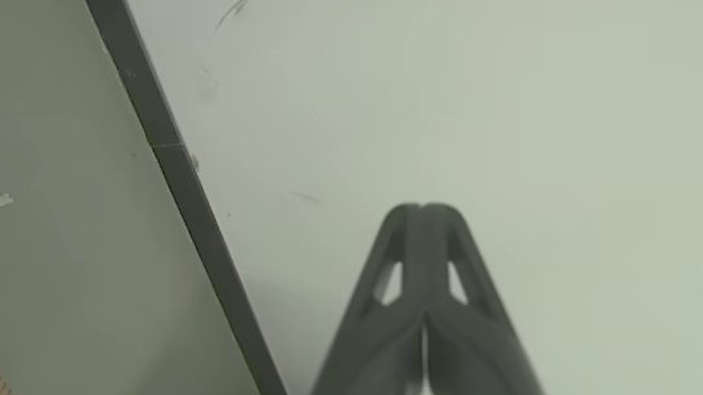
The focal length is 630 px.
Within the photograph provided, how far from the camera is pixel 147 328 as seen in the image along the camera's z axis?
82.5 centimetres

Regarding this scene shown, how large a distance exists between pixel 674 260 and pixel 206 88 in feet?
2.067

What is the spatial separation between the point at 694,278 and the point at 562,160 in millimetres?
250

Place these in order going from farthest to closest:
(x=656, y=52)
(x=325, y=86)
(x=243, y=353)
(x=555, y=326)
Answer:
(x=243, y=353), (x=555, y=326), (x=325, y=86), (x=656, y=52)

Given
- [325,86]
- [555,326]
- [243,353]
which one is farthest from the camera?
[243,353]

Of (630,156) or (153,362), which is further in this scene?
(153,362)

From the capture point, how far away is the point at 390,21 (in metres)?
0.689

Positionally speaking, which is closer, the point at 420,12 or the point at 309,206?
the point at 420,12

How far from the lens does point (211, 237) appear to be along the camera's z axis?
0.924 metres

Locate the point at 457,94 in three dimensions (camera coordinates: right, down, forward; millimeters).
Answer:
(123, -119, 722)

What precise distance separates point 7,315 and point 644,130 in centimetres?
68.2

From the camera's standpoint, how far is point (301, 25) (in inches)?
28.10

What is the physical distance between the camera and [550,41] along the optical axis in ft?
2.170

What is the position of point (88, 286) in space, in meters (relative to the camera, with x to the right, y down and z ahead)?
(-0.283, 0.095, 0.734)

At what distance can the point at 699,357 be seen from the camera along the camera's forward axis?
0.854 meters

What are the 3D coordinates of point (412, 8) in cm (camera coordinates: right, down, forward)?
(6.6, -20.7, 67.5)

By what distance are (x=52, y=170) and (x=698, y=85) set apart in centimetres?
69.7

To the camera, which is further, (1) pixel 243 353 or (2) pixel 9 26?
(1) pixel 243 353

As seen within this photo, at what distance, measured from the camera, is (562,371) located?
3.041 feet

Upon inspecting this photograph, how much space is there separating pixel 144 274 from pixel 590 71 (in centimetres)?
59.1

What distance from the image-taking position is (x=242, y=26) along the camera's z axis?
731 millimetres

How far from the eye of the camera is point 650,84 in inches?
25.99

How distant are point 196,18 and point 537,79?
399 millimetres
